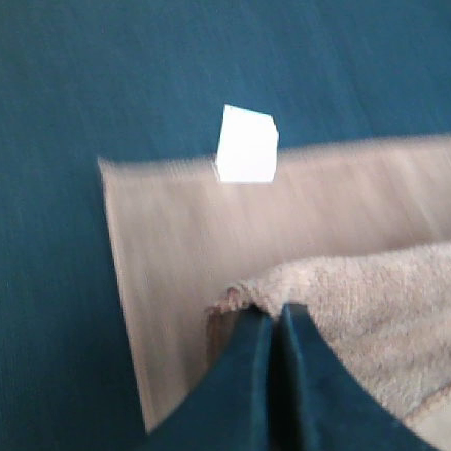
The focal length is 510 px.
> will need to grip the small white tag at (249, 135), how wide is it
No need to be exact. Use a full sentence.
The small white tag at (249, 135) has a width of 3 centimeters.
